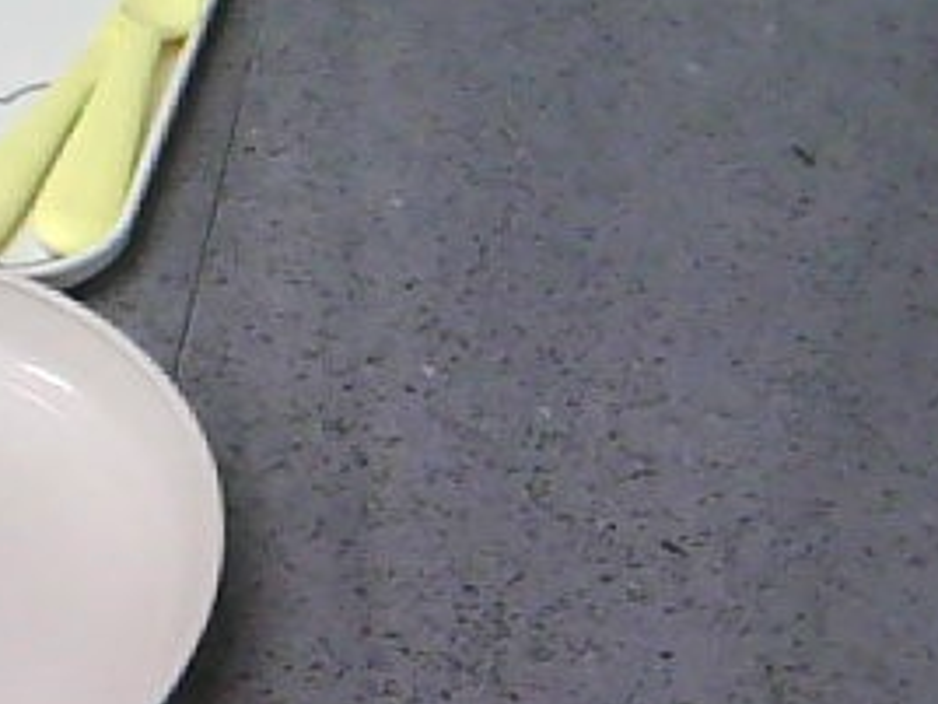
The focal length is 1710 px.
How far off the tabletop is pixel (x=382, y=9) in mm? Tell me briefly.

Pixel (x=382, y=9) is 0mm above the tabletop.

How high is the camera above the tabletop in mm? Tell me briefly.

The camera is 276mm above the tabletop.

